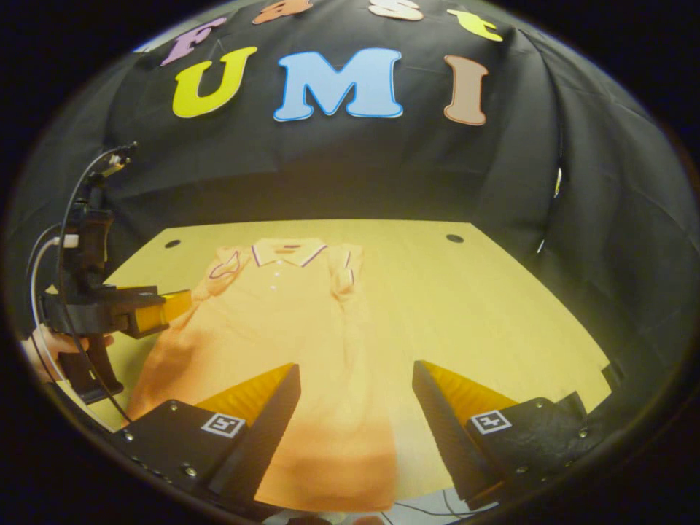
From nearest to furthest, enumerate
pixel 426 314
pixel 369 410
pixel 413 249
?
1. pixel 369 410
2. pixel 426 314
3. pixel 413 249

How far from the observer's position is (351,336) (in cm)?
30.8

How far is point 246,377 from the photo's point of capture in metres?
0.23

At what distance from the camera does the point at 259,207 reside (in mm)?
653

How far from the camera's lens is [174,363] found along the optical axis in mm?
224

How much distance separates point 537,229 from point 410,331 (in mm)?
682

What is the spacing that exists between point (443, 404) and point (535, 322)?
1.227 feet

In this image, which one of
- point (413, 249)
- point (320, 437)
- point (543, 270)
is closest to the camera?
point (320, 437)

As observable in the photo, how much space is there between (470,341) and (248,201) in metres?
0.69

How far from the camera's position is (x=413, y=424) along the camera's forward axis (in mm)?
191

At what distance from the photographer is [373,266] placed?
0.47 metres

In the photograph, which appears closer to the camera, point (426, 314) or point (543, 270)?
point (426, 314)

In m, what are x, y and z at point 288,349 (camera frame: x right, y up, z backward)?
(-0.083, -0.131, -0.282)

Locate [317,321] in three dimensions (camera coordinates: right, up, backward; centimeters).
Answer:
(-4.8, -9.9, -33.0)

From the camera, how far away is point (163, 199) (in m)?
0.58

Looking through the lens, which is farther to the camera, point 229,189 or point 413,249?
point 229,189

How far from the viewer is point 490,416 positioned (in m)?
0.06

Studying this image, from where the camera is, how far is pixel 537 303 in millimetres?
354

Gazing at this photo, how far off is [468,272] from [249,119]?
28.82 inches

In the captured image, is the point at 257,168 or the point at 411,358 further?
the point at 257,168

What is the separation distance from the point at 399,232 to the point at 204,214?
623 mm

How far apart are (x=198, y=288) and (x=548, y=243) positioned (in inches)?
39.20

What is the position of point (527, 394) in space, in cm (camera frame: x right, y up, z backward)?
(24.4, -20.5, -19.5)
